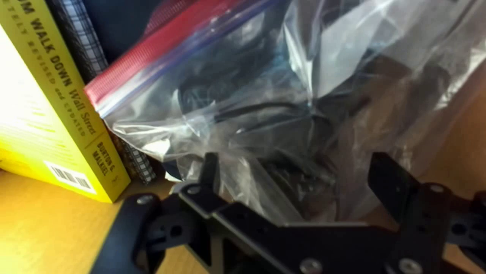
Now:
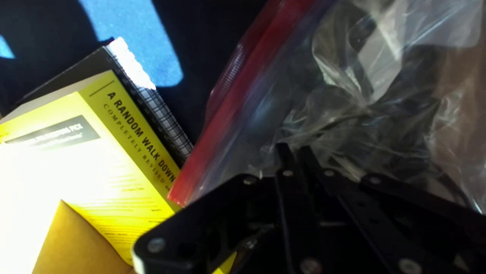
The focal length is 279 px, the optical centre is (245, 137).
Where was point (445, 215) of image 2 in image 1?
on the gripper
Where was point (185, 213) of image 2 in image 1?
on the gripper
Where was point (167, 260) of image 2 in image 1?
on the gripper
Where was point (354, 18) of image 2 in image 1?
out of view
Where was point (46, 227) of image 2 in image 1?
out of view
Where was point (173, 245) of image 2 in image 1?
on the gripper
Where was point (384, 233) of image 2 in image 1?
on the gripper
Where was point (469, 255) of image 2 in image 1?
on the gripper
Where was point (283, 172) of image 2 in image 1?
on the gripper
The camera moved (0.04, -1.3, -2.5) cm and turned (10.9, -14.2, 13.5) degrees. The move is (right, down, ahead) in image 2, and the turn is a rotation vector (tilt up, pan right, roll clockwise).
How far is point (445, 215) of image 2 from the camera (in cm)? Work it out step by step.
In image 1: it moves with the camera, so can't triangulate
Depth by eye ≈ 9.9 cm
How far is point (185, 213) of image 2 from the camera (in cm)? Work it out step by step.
In image 1: it moves with the camera, so can't triangulate
Depth by eye ≈ 10.0 cm
